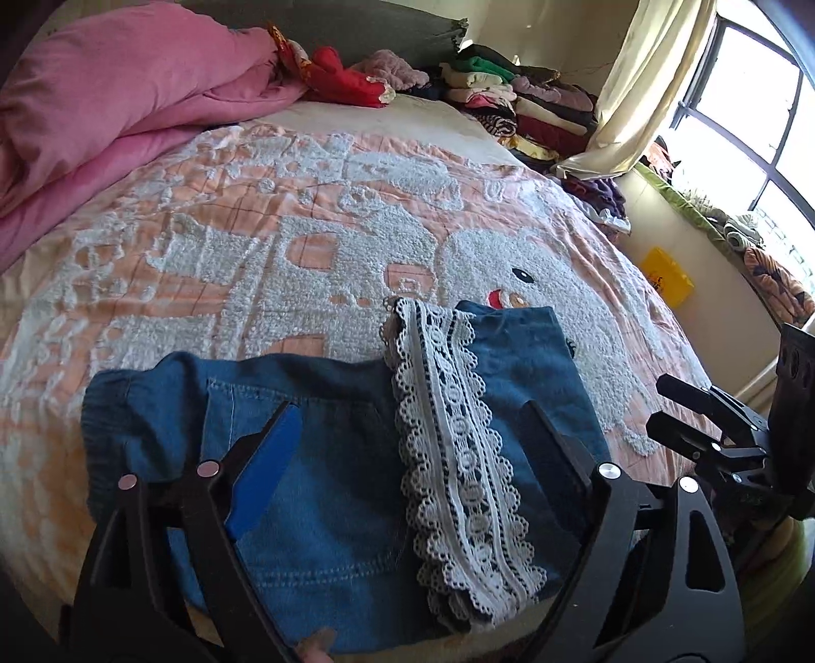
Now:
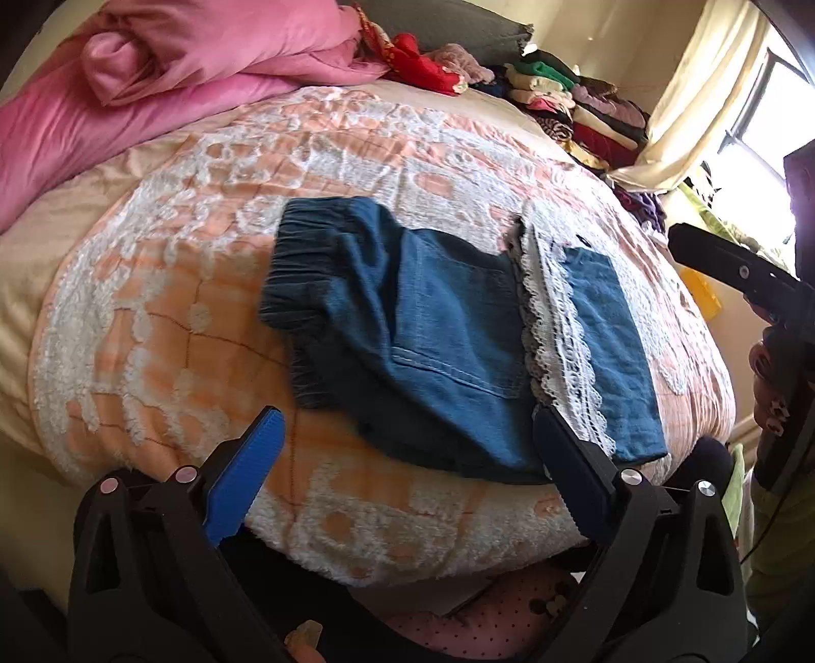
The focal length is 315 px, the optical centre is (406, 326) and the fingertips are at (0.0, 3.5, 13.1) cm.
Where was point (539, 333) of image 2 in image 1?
[421, 483]
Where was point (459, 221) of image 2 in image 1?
[336, 306]
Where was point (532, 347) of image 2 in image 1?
[415, 499]
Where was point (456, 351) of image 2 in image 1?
[287, 554]
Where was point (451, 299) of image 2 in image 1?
[288, 473]
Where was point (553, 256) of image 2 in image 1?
[455, 343]
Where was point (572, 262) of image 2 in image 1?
[490, 336]
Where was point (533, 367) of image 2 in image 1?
[416, 525]
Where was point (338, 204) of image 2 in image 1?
[119, 395]
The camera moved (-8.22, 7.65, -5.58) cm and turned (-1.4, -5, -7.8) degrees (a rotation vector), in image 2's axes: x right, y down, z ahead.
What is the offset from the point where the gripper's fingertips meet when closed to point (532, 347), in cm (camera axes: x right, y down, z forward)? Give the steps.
Same point in image 1: (415, 499)
Lens distortion: too large to triangulate
Depth by eye ≈ 20.2 cm
Right of the camera ≈ 8.6 cm
Down from the camera ≈ 1.5 cm
Offset = (right, down, depth) - fingertips = (8.6, 1.5, 20.2) - (0.0, 3.5, 13.1) = (8.6, -2.0, 7.1) cm
Between the fingers? no
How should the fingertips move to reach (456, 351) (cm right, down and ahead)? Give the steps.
Same point in image 1: (287, 554)
Lens distortion: too large to triangulate
Depth by eye ≈ 16.9 cm
Right of the camera = (x - centre x) · depth / focal length = (456 - 406) · 16.9 / 315 = 2.7 cm
Down from the camera = (y - centre y) · depth / focal length = (351 - 326) · 16.9 / 315 = 1.3 cm
Offset = (right, down, depth) - fingertips = (2.7, 1.3, 16.9) - (0.0, 3.5, 13.1) = (2.7, -2.2, 3.8) cm
Between the fingers? no
